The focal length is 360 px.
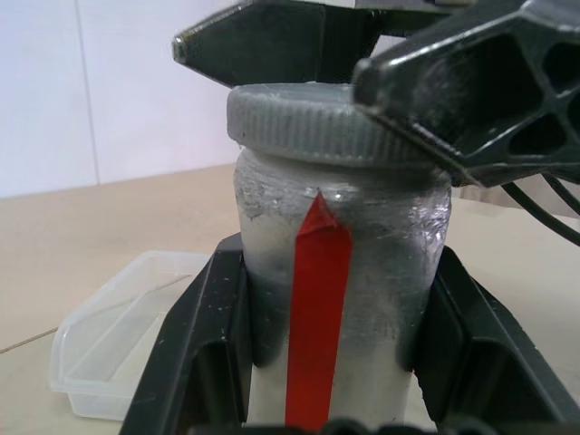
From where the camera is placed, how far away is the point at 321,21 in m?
0.099

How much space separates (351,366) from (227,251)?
35 millimetres

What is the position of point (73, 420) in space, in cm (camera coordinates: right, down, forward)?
(-10.7, 9.9, 17.4)

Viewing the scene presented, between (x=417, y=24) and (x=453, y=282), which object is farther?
(x=417, y=24)

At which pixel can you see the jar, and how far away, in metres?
(340, 299), 0.062 metres

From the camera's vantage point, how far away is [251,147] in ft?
0.206

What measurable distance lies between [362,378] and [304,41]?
87 mm

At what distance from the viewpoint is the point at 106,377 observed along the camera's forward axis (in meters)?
0.200

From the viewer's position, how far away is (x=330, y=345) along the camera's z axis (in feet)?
0.219

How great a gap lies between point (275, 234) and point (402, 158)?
0.081 ft

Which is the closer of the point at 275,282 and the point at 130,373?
the point at 275,282

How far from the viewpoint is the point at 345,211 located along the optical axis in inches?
2.22

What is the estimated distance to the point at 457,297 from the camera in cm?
6.6

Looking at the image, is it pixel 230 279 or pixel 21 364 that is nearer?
pixel 230 279

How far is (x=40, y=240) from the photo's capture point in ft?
1.214

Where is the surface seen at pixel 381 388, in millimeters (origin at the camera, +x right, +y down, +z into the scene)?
(19, 35, 73)

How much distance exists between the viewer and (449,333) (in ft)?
0.206

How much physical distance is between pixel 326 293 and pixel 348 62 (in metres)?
0.077
